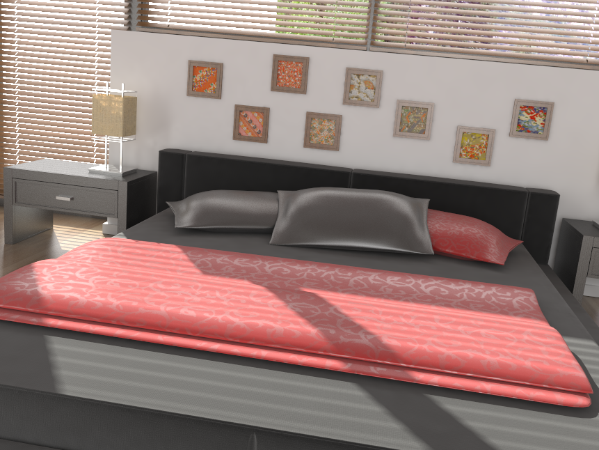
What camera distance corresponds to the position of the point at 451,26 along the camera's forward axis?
345 centimetres

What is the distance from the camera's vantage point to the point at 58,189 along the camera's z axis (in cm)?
330

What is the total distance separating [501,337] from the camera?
5.78ft

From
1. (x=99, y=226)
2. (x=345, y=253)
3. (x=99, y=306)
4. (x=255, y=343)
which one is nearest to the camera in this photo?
(x=255, y=343)

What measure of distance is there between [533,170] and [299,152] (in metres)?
1.28

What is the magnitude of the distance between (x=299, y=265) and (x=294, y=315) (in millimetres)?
534

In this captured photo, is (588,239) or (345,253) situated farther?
(588,239)

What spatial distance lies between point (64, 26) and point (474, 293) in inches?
122

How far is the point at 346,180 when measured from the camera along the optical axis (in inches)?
129

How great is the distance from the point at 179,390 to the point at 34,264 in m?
0.90

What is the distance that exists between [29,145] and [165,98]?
112cm

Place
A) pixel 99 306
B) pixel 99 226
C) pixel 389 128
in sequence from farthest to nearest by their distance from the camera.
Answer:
pixel 99 226
pixel 389 128
pixel 99 306

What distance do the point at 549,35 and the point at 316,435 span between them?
2.97 metres

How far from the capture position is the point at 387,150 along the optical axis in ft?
11.2

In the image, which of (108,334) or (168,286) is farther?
(168,286)

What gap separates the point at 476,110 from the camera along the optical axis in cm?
328

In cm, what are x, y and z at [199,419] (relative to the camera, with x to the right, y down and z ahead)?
(-21, 41, 133)

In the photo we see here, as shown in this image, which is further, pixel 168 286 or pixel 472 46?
pixel 472 46

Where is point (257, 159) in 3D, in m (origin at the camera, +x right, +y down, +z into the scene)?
(-0.23, -0.36, 3.37)

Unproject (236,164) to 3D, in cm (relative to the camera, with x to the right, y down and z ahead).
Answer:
(-34, -33, 336)

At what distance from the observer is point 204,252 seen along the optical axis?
7.79 feet

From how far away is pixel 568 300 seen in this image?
8.78 feet

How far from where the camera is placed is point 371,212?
8.95ft
